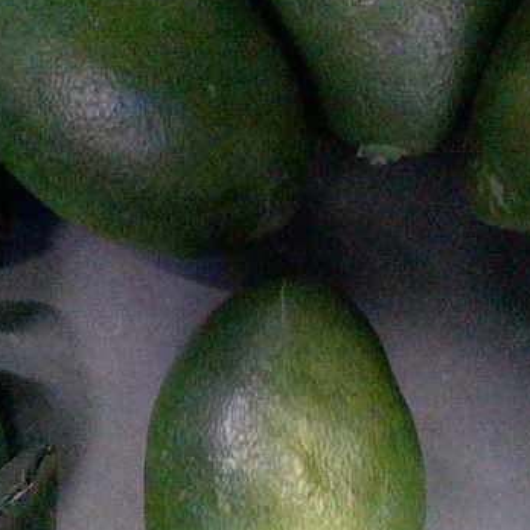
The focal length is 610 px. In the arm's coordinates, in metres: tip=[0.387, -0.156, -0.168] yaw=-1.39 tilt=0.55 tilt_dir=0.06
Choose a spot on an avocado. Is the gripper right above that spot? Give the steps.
Avocado: at (285, 483)
Where the gripper would land: (301, 461)
Offset right in the picture ≈ -0.003 m
Offset up in the picture ≈ -0.004 m
Picture right, in the arm's axes = (cos(yaw), sin(yaw)) = (cos(-1.39), sin(-1.39)) = (0.180, -0.984)
Picture up, in the arm's axes = (-sin(yaw), cos(yaw)) = (0.984, 0.180)
Move = offset right × picture right + offset up × picture up = -0.003 × (0.180, -0.984) + (-0.004) × (0.984, 0.180) = (-0.004, 0.002) m
New position = tip + move = (0.387, -0.156) + (-0.004, 0.002) = (0.383, -0.154) m
Length of the move = √((-0.004)² + 0.002²) = 0.004 m
Lined up (within 0.02 m)? 0.004 < 0.02, so yes
